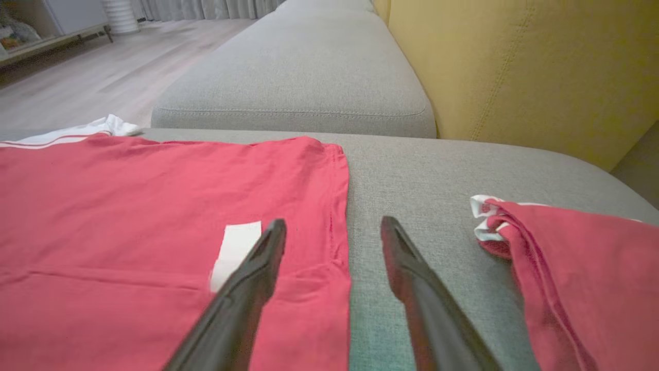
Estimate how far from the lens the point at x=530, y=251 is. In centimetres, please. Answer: Looks like 12.8cm.
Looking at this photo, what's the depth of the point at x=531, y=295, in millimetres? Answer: Depth: 118mm.
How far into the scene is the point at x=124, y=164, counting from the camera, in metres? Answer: Its depth is about 0.249m.
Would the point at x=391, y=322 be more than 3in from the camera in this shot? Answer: yes
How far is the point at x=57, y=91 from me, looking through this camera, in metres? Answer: 1.410m or so.
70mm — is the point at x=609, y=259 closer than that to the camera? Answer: no
